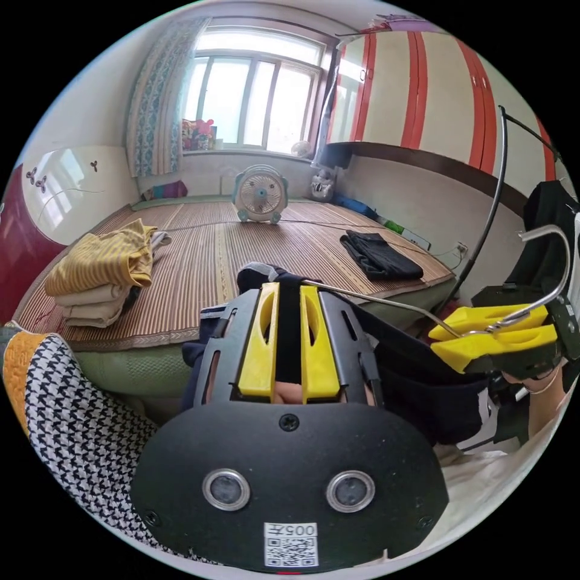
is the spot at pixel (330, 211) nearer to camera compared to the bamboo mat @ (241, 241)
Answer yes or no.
no
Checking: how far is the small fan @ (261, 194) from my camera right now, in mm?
1011 millimetres
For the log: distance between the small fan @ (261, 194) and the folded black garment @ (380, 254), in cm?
84.1 centimetres
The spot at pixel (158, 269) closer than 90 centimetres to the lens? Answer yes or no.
yes
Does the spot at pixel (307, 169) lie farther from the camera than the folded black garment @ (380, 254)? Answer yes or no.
yes
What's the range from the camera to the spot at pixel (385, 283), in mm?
728 millimetres
